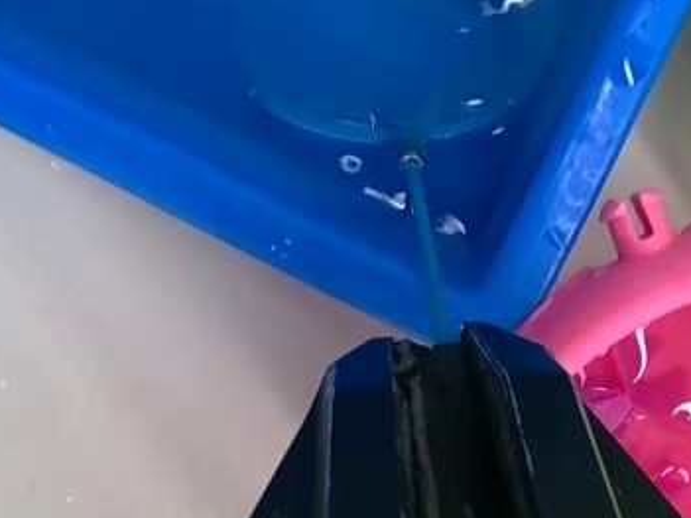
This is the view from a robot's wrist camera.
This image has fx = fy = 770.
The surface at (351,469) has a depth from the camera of 0.063 meters.
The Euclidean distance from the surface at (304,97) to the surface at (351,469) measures 0.124 meters.
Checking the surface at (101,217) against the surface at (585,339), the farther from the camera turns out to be the surface at (101,217).
